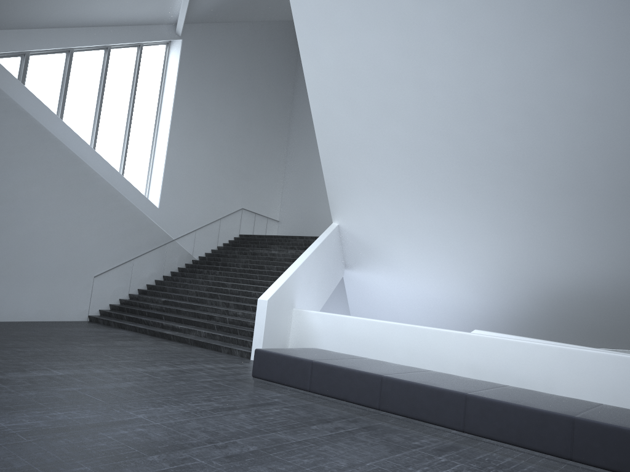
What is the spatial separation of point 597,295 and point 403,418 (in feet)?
23.7

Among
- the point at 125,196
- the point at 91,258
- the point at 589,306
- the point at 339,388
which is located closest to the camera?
the point at 339,388

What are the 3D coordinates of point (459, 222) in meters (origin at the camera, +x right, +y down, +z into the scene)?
(3.48, -0.32, 13.17)

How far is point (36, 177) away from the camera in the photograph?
13.7 meters

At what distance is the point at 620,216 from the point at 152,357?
9.01 meters

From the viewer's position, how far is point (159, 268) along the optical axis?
1826 centimetres

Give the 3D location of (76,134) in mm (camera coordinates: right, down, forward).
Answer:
(-6464, -2744, 14793)

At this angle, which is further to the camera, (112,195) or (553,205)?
(112,195)

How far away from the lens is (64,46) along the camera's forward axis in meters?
14.3

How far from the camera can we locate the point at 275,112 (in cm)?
2501

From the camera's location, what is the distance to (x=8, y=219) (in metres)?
13.1

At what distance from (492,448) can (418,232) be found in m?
8.90

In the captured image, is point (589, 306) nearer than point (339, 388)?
No

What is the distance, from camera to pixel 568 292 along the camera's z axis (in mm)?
12361

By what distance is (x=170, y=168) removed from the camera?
18479 mm

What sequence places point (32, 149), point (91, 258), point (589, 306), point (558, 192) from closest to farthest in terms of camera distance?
point (558, 192) < point (589, 306) < point (32, 149) < point (91, 258)

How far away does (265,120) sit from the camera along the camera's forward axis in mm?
24180

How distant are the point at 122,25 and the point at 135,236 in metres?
6.30

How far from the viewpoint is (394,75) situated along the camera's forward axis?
11309mm

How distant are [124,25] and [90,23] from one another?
4.88ft

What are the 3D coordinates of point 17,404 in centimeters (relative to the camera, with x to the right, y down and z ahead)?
(-316, 180, 580)

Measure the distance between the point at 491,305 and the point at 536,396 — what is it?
8.24 metres

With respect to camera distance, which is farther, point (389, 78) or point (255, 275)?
point (255, 275)
